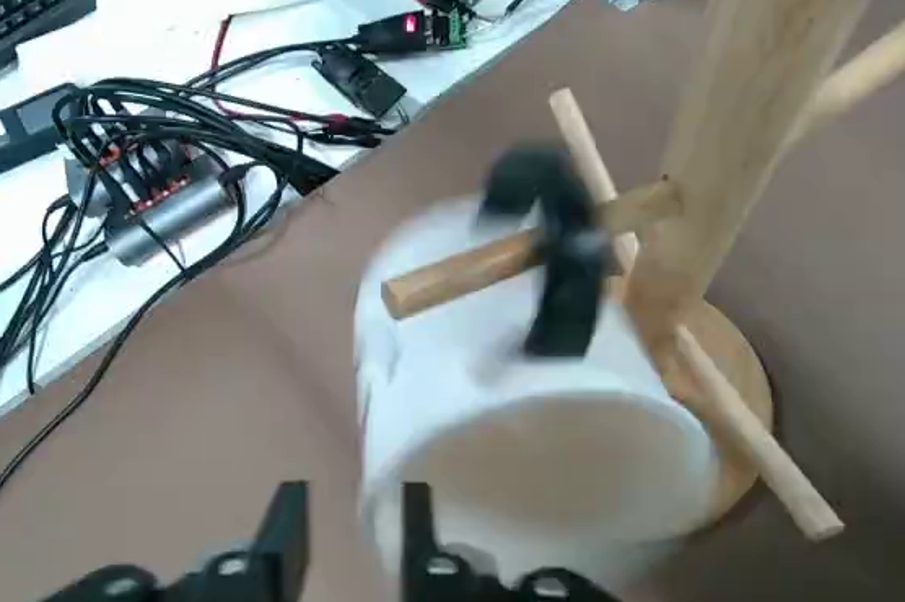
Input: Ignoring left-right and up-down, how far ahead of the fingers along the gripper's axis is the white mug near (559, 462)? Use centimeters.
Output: 4 centimeters.
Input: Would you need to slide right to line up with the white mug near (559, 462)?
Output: Yes.
